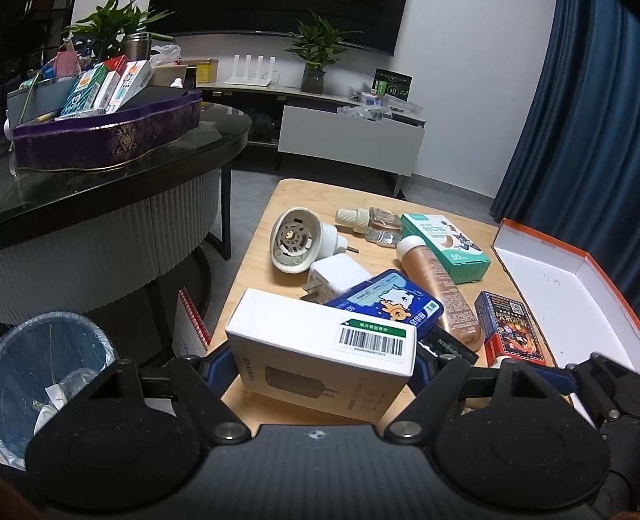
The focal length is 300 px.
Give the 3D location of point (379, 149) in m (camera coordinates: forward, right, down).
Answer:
(1.157, 0.248, -0.524)

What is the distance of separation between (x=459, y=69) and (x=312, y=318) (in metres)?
1.785

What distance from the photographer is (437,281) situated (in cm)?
23.3

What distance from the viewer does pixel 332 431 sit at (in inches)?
2.40

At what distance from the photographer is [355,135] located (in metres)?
1.127

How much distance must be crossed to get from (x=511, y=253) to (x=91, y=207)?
544mm

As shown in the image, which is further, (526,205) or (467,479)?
(526,205)

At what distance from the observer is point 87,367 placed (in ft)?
0.980

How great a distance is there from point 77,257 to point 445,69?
177.2cm

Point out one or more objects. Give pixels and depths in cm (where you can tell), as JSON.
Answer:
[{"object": "small wooden table", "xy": [260, 248], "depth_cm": 29.2}, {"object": "blue bin", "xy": [48, 368]}, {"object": "white charger box", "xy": [320, 348], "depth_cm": 10.5}, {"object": "clear refill bottle", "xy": [376, 224]}, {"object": "dark glass table", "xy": [100, 189]}]

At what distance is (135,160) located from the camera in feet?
0.980

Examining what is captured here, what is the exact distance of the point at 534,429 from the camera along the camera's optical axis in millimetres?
51

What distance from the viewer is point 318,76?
1.171m

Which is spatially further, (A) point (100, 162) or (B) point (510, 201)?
(B) point (510, 201)

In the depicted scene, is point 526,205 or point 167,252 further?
point 526,205

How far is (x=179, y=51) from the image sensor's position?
43.65 inches

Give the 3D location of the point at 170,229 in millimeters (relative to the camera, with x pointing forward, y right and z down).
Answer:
(410, -225, -68)

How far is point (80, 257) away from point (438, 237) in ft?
1.463
